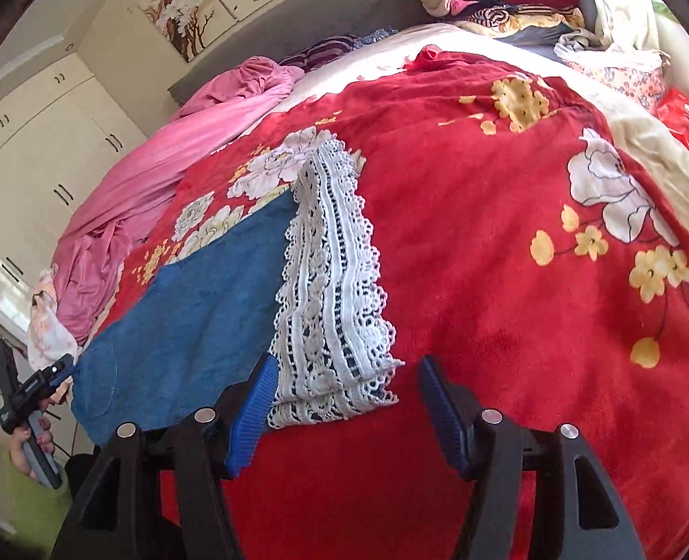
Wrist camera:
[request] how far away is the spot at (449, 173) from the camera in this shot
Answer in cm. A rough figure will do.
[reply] 17 cm
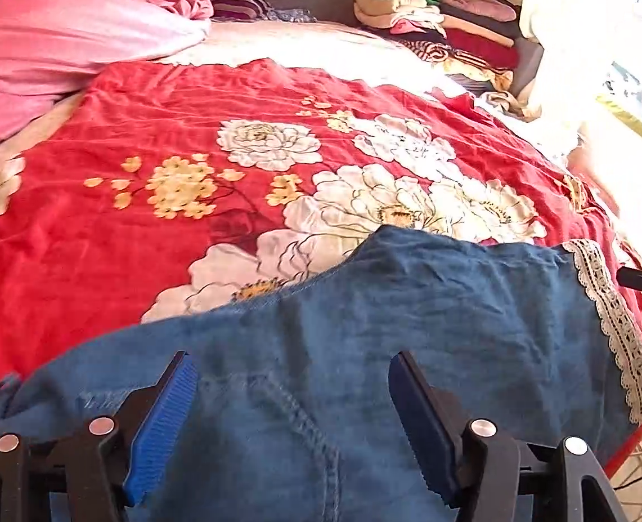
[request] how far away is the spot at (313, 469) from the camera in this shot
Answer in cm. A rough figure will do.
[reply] 14 cm
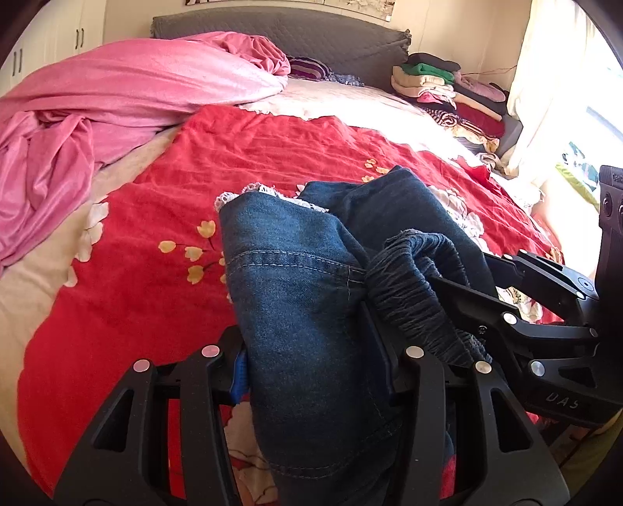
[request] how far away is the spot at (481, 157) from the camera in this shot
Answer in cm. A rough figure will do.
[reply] 130 cm
